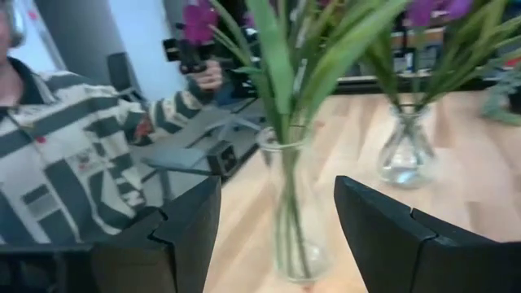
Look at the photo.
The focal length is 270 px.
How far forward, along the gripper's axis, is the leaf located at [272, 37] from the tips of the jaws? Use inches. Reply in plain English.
The fingertips would draw even with the leaf located at [272, 37] after a forward move of 3.8 in.
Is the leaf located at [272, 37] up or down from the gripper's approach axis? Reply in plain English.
In the gripper frame, pointing straight at the leaf located at [272, 37] requires the gripper to move up.
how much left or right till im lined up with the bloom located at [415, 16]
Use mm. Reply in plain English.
Seen from the wrist camera, the bloom located at [415, 16] is offset from the fingertips by 65 mm to the right.
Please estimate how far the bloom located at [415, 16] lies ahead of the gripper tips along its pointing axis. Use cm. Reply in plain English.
The remaining forward travel before the fingers are even with the bloom located at [415, 16] is 4.6 cm.
